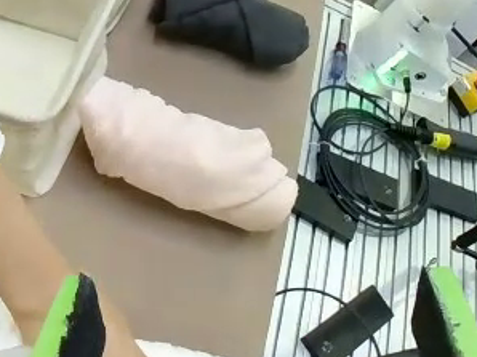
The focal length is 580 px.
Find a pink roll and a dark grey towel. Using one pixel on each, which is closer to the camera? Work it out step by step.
Pink roll: pixel (215, 168), depth ≈ 56.9 cm
Dark grey towel: pixel (204, 10), depth ≈ 71.0 cm
Depths: 56.9 < 71.0
Closer: pink roll
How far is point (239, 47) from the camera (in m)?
0.74
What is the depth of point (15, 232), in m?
0.38
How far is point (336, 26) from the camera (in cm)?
113.1
